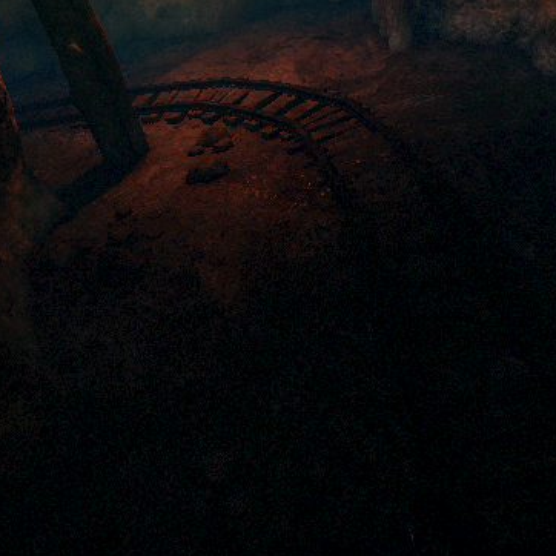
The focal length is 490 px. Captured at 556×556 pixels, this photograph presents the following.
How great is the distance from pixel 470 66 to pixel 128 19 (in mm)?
6984

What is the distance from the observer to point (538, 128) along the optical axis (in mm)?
4617

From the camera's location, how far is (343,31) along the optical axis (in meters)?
7.60

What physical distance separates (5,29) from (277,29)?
488 centimetres

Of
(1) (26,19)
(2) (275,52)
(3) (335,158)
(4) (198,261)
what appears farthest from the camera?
(1) (26,19)

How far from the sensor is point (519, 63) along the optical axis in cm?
567

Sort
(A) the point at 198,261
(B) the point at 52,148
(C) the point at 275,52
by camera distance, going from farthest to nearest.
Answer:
(C) the point at 275,52 → (B) the point at 52,148 → (A) the point at 198,261

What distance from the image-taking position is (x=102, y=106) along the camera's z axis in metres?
5.24

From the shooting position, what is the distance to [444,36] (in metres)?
6.60

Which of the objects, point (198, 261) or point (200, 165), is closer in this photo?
point (198, 261)

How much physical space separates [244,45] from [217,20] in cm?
173

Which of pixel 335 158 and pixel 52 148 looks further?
pixel 52 148

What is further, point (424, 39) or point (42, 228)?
point (424, 39)

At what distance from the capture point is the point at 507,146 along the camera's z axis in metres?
4.49

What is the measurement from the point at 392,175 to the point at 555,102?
6.77 ft

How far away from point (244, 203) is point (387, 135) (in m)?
1.58

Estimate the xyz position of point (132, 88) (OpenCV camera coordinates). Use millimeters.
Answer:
(-2238, -2963, 7263)

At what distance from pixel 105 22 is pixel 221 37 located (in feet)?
8.83

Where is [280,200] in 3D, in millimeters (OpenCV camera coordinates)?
(22, -771, 4619)

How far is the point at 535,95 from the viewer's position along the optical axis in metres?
5.04

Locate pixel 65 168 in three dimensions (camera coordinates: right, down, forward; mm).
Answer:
(-2746, -1458, 6216)

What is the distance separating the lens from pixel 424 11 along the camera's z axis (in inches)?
264

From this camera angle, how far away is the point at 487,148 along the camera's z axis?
449cm
